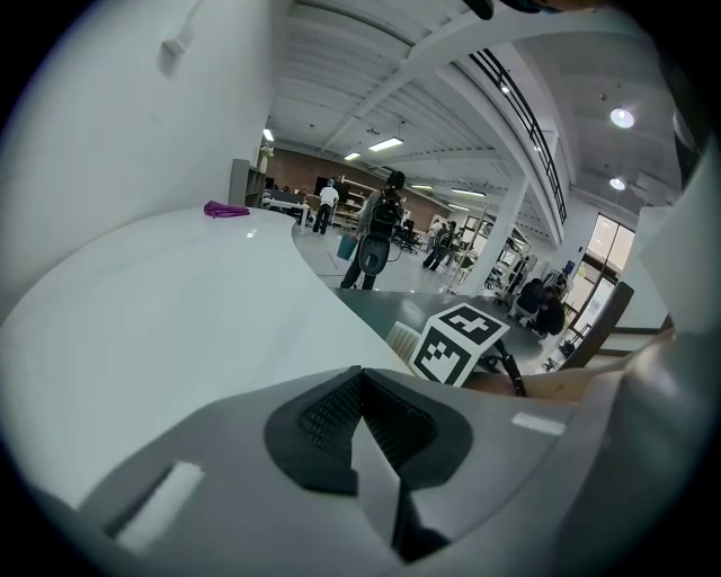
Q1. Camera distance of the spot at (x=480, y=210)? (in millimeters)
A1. 4250 mm.

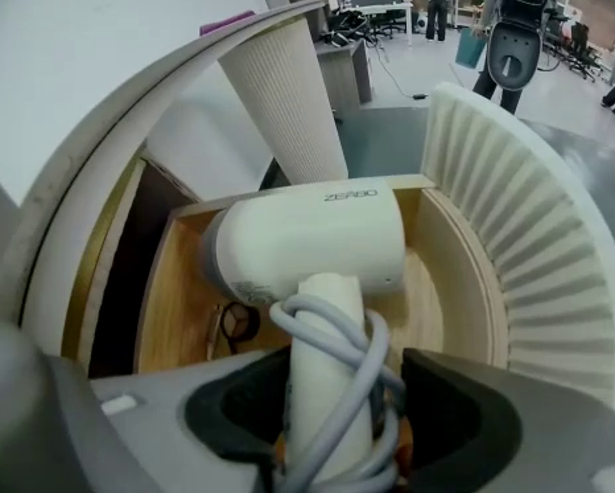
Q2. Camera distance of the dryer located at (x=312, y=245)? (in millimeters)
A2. 94 mm.

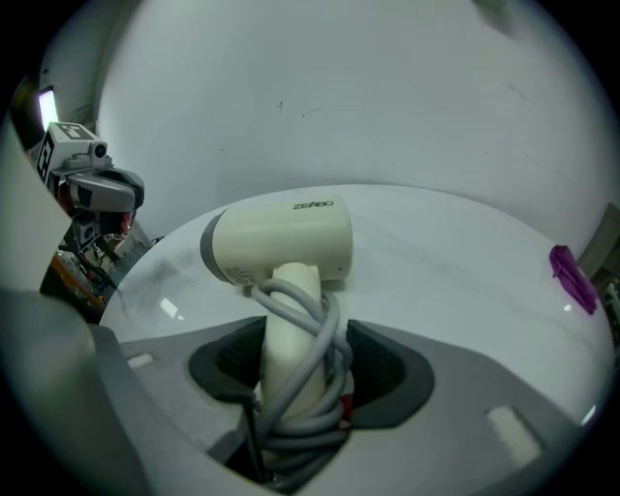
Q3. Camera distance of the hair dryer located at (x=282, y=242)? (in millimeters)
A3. 96 mm.

